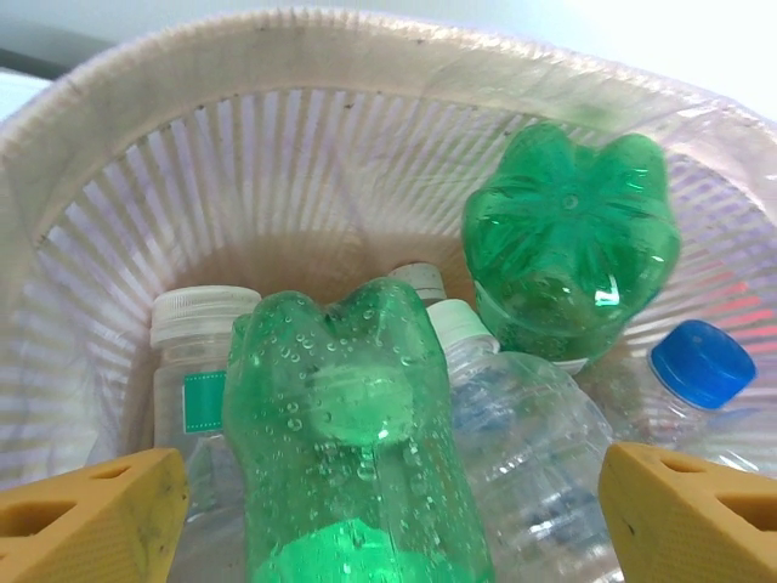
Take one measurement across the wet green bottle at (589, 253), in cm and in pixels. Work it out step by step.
Real size ≈ 5.7 cm
Endpoints: (489, 179), (651, 299)
Apparent size = √((651 - 489)² + (299 - 179)²) = 202 px
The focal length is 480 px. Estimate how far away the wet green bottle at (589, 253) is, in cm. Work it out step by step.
Depth = focal length × real size / apparent size = 480 × 5.7 / 202 = 13.5 cm
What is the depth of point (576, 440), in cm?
13.9
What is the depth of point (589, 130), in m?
0.140
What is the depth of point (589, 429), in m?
0.143
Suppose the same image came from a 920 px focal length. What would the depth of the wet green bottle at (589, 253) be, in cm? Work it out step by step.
Depth = focal length × real size / apparent size = 920 × 5.7 / 202 = 26.0 cm
